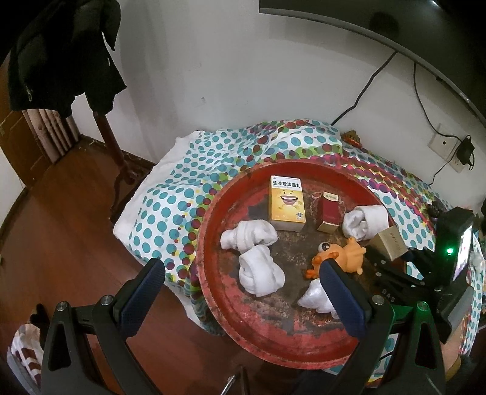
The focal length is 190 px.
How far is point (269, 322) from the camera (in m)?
0.201
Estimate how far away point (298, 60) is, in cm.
35.7
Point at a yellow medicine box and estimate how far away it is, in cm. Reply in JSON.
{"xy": [286, 204], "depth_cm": 27.2}
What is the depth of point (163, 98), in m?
0.657
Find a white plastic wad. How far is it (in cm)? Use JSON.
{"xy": [316, 298], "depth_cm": 18.6}
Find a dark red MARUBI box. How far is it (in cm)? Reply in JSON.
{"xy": [329, 212], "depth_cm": 26.8}
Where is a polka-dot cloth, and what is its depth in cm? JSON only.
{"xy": [182, 194], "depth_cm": 43.3}
